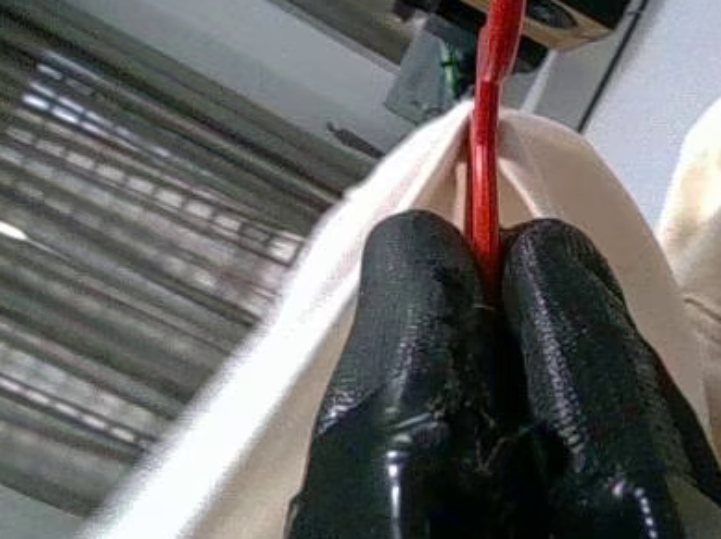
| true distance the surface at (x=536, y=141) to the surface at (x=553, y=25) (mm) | 810 |
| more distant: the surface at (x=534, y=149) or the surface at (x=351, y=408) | surface at (x=534, y=149) |
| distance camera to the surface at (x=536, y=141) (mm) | 117 |
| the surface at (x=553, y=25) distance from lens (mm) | 852 |
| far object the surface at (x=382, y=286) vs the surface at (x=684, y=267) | surface at (x=684, y=267) |
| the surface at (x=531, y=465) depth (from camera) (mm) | 62 |
